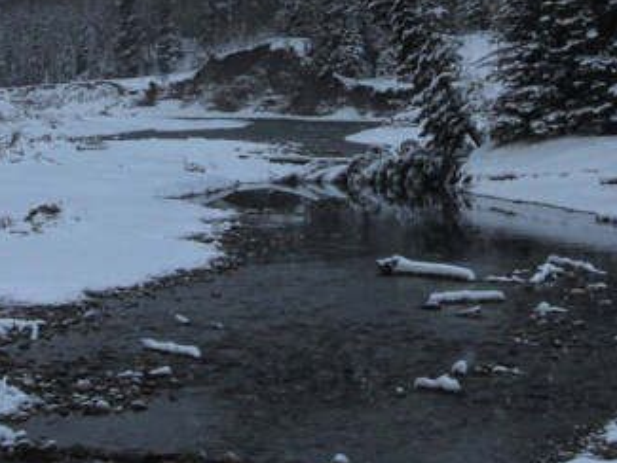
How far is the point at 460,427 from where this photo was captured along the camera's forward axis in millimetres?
9992

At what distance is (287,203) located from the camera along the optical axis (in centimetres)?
3156

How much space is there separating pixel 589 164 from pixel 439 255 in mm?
15925

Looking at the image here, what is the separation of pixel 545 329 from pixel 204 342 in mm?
5324

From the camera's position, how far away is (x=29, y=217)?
21404mm

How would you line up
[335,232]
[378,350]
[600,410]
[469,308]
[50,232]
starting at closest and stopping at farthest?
1. [600,410]
2. [378,350]
3. [469,308]
4. [50,232]
5. [335,232]

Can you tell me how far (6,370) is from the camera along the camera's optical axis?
11640mm

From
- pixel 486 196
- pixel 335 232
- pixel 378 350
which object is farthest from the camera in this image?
pixel 486 196

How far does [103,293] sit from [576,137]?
27.3 metres

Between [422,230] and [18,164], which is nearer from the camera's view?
[422,230]

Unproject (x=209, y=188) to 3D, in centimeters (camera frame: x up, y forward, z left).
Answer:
(170, 3505, 390)

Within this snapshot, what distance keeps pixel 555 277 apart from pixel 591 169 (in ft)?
55.9

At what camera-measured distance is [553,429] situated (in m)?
9.91

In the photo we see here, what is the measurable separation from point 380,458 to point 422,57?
28456 millimetres

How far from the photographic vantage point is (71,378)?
11.5 m

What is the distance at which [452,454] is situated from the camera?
9.25m

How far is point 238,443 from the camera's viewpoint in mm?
9560

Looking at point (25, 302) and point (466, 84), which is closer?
point (25, 302)

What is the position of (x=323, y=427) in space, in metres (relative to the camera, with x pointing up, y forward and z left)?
(-2.18, 10.04, -0.17)

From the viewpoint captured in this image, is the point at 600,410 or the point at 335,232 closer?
the point at 600,410

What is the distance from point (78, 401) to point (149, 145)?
134ft

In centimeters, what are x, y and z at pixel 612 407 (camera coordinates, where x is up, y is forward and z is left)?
(-204, 1061, -355)

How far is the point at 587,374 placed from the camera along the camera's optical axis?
11868 mm
